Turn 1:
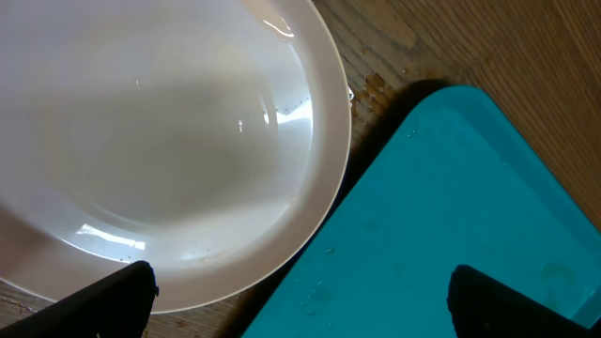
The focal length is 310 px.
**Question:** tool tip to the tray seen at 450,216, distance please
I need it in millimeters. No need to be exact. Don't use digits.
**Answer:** Two hundred millimetres.

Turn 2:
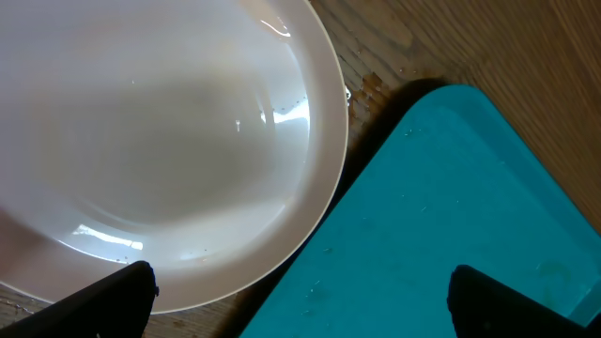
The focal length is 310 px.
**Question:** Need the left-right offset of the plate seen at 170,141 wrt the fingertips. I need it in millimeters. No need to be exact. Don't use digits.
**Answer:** Seventy-two millimetres to the left.

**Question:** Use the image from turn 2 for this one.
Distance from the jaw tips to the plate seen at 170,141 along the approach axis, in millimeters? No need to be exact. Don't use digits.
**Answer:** Eighty-six millimetres.

